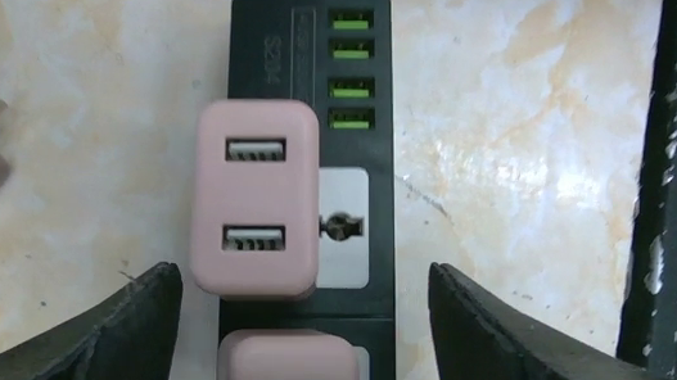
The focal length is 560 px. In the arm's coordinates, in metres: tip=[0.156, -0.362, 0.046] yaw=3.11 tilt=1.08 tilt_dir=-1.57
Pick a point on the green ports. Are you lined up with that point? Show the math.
Green ports: at (351, 90)
Going straight down, the gripper lands at: (303, 278)
Gap right in the image ≈ 0.014 m
Gap up in the image ≈ 0.056 m
Image right, in the arm's axes = (cos(yaw), sin(yaw)) = (cos(3.11), sin(3.11)) = (-1.000, 0.032)
Image up, in the arm's axes = (-sin(yaw), cos(yaw)) = (-0.032, -1.000)
Move = gap right × image right + gap up × image up = 0.014 × (-1.000, 0.032) + 0.056 × (-0.032, -1.000) = (-0.016, -0.056) m
Goal = tip + move = (0.156, -0.362) + (-0.016, -0.056) = (0.140, -0.418) m
Distance to move = √((-0.016)² + (-0.056)²) = 0.058 m
Lined up (within 0.02 m)? 0.058 ≥ 0.02, so no
